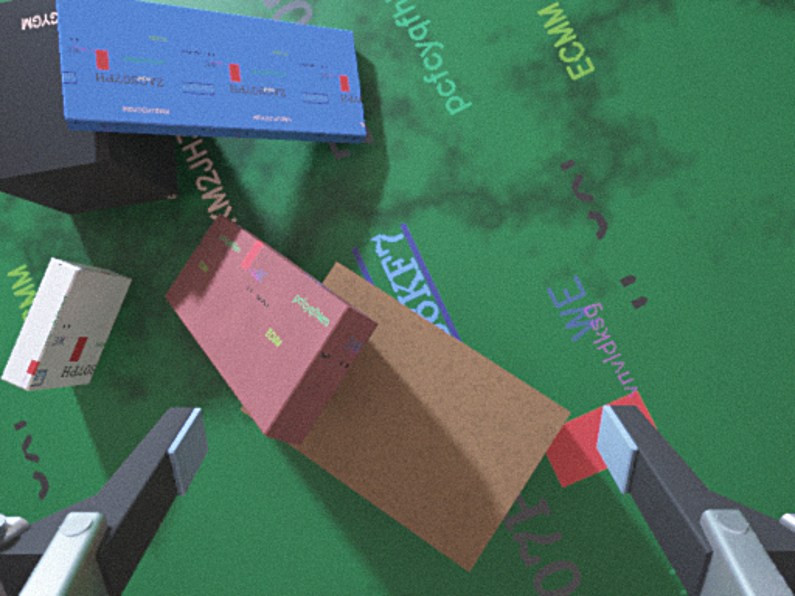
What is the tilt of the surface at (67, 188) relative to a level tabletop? 90 deg
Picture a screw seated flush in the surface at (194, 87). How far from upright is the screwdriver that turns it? 29 deg
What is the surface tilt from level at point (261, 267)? 39 deg
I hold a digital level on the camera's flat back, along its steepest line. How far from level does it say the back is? 7 deg
